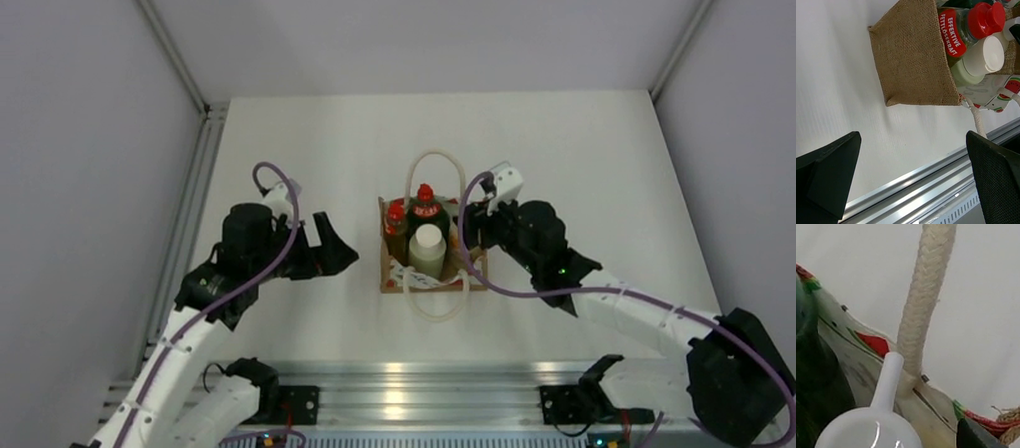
- the depth at pixel x=909, y=234?
- approximately 40.2 cm
- So how far away from us is pixel x=803, y=342 in this picture?
- approximately 17.0 cm
- camera distance: pixel x=1006, y=263 less than pixel x=842, y=377? True or false?
- false
- Would you say pixel x=929, y=389 lies more than 10 cm from where the camera is? True or false?
- true
- distance from camera to pixel x=837, y=234?
- approximately 40.1 cm
